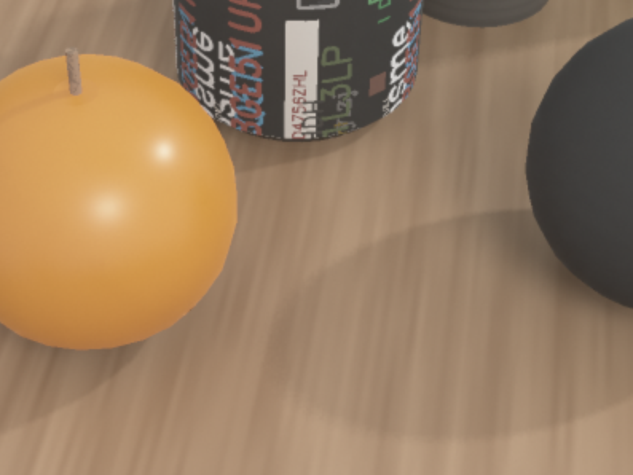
The distance between the camera and the spot at (587, 99) comes out to 12.7 inches.
The distance from the spot at (587, 99) to the spot at (168, 322) is 3.9 inches.
The z-distance from the camera to the spot at (168, 322) is 12.9 inches.
Of the pair the spot at (399, 91) and the spot at (168, 384), the one farther out is the spot at (399, 91).
The distance between the camera and the spot at (442, 443) comes out to 12.8 inches.
The camera sees the spot at (595, 105) at a depth of 12.6 inches.
Measured point to point, the spot at (442, 443) and the spot at (399, 91) are 4.3 inches apart.
